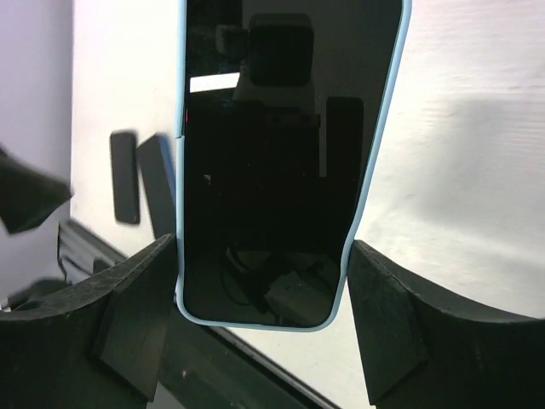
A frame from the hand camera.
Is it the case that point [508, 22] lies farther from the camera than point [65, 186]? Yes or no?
no
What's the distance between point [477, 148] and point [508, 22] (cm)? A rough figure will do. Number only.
8
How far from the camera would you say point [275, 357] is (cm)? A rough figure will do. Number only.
36
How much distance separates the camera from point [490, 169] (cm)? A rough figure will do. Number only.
22
